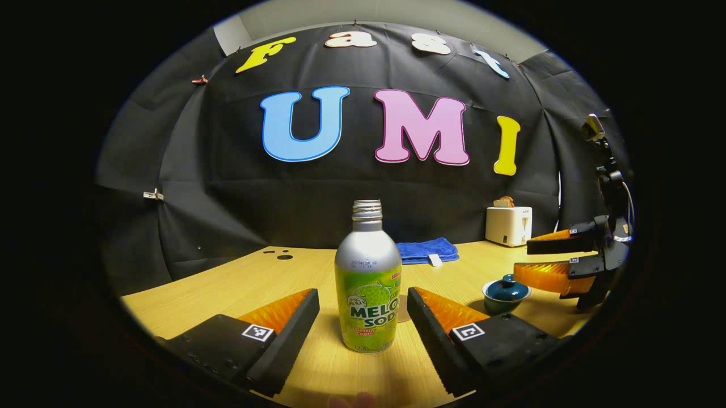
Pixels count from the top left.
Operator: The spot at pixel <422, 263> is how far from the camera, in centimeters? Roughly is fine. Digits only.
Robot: 45
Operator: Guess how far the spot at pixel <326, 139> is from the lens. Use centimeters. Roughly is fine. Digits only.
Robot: 50
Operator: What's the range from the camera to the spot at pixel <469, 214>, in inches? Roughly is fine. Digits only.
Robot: 23
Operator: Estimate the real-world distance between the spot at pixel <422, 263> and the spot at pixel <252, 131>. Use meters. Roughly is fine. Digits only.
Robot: 0.72
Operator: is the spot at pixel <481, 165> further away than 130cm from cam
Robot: no
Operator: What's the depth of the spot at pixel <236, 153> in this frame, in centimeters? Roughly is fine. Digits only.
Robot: 50
